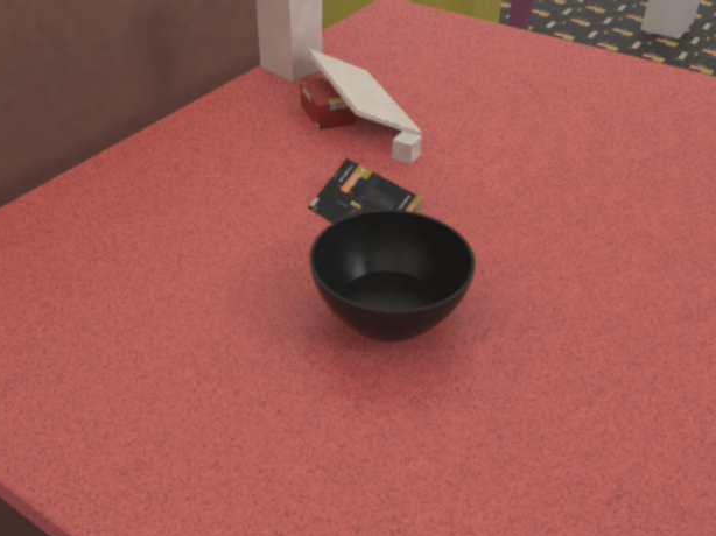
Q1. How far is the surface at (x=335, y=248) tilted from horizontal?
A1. 69°

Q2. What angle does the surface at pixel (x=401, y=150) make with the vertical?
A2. 0°

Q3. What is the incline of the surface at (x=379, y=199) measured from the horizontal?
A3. 32°

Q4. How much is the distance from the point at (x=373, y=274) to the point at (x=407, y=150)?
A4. 19 centimeters

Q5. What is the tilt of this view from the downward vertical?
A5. 51°

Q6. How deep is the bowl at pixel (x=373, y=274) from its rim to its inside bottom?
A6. 5 centimeters

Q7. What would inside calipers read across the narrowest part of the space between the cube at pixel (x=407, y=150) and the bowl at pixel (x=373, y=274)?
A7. 17 centimeters

